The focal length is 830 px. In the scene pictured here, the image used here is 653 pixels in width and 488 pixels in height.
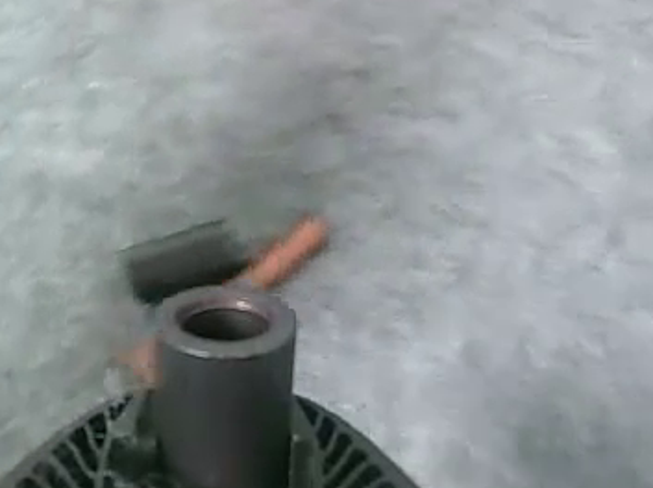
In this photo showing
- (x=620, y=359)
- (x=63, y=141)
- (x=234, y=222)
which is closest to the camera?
(x=620, y=359)

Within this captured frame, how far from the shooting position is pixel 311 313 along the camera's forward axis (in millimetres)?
248

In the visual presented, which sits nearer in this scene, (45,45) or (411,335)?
(411,335)

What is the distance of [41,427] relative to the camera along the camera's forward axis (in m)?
0.24

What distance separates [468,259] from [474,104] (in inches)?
2.17

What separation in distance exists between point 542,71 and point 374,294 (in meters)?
0.09

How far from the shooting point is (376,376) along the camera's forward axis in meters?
0.24

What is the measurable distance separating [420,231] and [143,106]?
0.11m

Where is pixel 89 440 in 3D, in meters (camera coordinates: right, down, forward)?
(-0.032, 0.027, 0.112)

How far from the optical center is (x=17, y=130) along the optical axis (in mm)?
291

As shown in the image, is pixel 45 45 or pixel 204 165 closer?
pixel 204 165

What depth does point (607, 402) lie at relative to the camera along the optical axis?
228mm

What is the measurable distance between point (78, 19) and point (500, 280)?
183 millimetres

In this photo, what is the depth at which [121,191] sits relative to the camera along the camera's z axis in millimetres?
274

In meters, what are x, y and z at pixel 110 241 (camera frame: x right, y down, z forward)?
(-0.070, -0.001, 0.266)

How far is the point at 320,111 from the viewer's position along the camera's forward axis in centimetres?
27.9

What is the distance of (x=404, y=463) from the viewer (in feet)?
0.74

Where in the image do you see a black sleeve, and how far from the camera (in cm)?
[219,418], 11.0 cm
